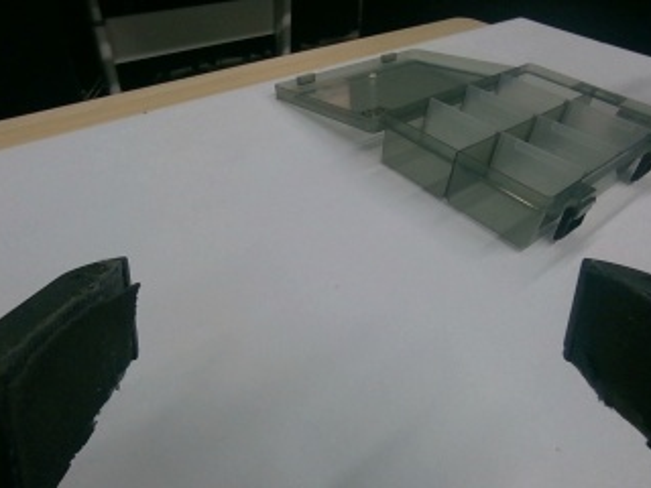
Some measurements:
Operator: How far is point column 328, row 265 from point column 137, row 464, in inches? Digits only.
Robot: 5.5
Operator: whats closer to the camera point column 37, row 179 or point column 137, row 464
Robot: point column 137, row 464
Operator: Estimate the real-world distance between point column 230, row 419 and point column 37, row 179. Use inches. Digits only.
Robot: 9.0
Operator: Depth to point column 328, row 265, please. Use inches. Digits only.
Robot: 10.3
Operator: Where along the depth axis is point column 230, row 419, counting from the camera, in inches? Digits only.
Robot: 7.5
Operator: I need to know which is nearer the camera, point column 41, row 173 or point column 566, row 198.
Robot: point column 566, row 198
